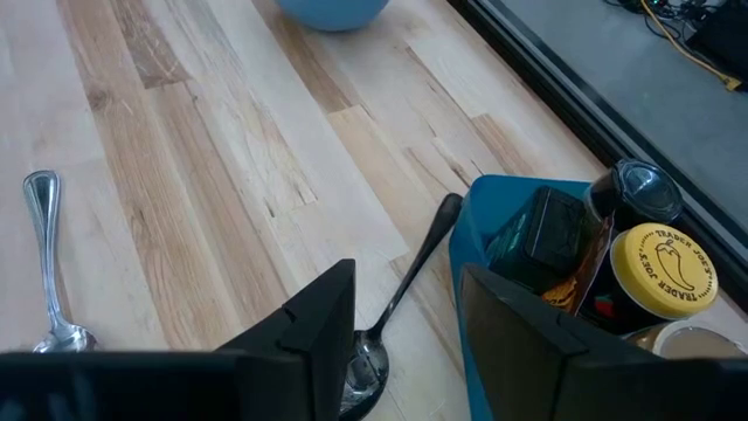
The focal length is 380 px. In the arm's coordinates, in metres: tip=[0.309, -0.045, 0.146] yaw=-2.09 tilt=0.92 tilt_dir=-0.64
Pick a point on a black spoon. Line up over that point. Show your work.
Black spoon: at (367, 373)
Spot straight below the gripper: (357, 365)
Offset right in the picture: about 0.006 m
Offset up in the picture: about -0.004 m
Picture right, in the arm's axes = (cos(yaw), sin(yaw)) = (cos(-2.09), sin(-2.09)) = (-0.496, -0.868)
Picture up, in the arm's axes = (-sin(yaw), cos(yaw)) = (0.868, -0.496)
Move = offset right * picture right + offset up * picture up = 0.006 * (-0.496, -0.868) + (-0.004) * (0.868, -0.496) = (-0.006, -0.003) m
New position = tip + move = (0.309, -0.045) + (-0.006, -0.003) = (0.303, -0.048) m
Length of the move = sqrt((-0.006)^2 + (-0.003)^2) = 0.007 m
Lined up before moving (within 0.02 m)? 0.007 < 0.02, so yes
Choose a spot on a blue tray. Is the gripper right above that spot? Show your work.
Blue tray: at (499, 193)
Spot straight below the gripper: (357, 365)
Offset right in the picture: about 0.093 m
Offset up in the picture: about 0.110 m
Picture right, in the arm's axes = (cos(yaw), sin(yaw)) = (cos(-2.09), sin(-2.09)) = (-0.496, -0.868)
Picture up, in the arm's axes = (-sin(yaw), cos(yaw)) = (0.868, -0.496)
Move = offset right * picture right + offset up * picture up = 0.093 * (-0.496, -0.868) + 0.110 * (0.868, -0.496) = (0.049, -0.135) m
New position = tip + move = (0.309, -0.045) + (0.049, -0.135) = (0.358, -0.180) m
Length of the move = sqrt(0.049^2 + (-0.135)^2) = 0.144 m
Lined up (within 0.02 m)? 0.144 >= 0.02, so no
